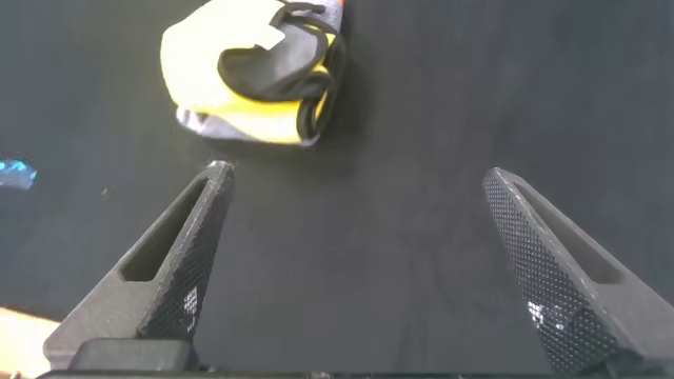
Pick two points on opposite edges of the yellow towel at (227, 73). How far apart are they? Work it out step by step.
Real size: about 17.7 cm
Opposite edges: (162, 73), (342, 73)
Size in pixels = 342 - 162 = 180 px
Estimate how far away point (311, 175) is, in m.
0.386
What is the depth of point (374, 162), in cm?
38.1
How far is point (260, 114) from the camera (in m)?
0.325
